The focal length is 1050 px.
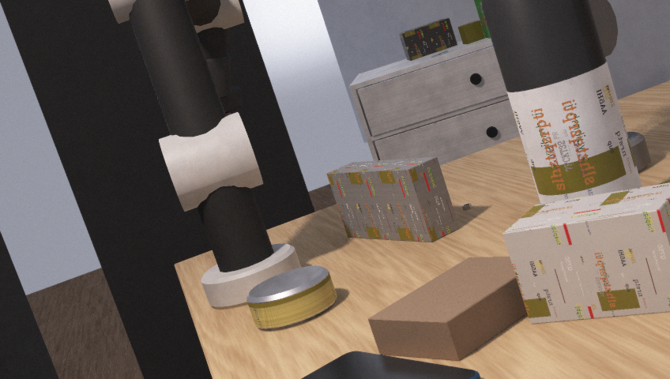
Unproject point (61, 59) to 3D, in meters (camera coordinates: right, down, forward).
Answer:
(-0.571, -0.271, 2.190)

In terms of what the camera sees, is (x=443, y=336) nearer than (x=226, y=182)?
Yes

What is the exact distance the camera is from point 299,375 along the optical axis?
856 millimetres

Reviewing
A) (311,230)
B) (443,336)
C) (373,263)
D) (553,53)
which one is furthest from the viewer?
(311,230)

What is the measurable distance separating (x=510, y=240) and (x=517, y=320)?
0.071 meters

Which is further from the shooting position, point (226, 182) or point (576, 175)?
point (226, 182)

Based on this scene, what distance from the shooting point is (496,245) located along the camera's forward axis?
3.400 feet

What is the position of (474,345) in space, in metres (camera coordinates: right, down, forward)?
(0.104, 0.116, 0.782)

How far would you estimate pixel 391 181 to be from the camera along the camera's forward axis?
115.3 cm

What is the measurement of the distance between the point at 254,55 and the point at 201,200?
117.9cm

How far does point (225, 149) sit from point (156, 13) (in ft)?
0.546

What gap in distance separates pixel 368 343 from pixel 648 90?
0.886 metres

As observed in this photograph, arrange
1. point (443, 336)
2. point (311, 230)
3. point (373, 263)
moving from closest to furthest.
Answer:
point (443, 336), point (373, 263), point (311, 230)

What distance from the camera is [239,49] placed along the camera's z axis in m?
2.264

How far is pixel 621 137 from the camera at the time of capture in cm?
89.2

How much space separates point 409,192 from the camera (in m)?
1.130

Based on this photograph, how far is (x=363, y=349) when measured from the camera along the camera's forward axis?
0.867 m

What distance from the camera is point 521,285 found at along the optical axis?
31.11 inches

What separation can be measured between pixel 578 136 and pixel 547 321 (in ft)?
0.572

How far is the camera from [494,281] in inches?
32.31

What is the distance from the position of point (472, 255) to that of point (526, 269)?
0.815 ft

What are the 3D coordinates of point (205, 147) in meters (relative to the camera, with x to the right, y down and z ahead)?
(-0.138, -0.045, 1.117)

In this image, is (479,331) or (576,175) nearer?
(479,331)
